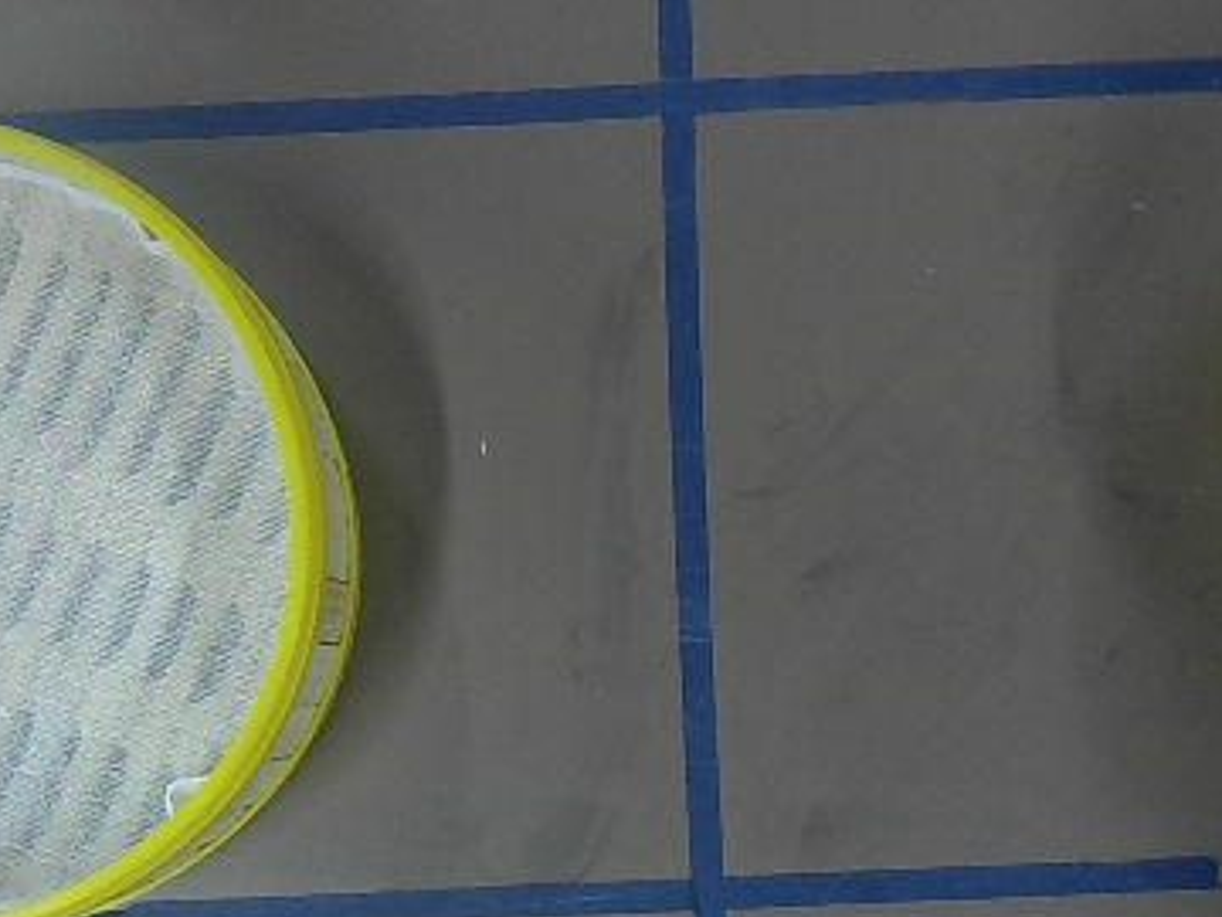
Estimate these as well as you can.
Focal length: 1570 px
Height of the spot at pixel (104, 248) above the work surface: 3.1 cm.
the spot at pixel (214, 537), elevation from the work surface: 2.4 cm.
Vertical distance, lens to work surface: 46.9 cm.
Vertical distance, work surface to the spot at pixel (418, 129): 0.0 cm.
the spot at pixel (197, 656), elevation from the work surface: 2.3 cm.
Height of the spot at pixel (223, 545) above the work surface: 2.4 cm.
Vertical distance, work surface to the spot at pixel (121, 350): 2.6 cm.
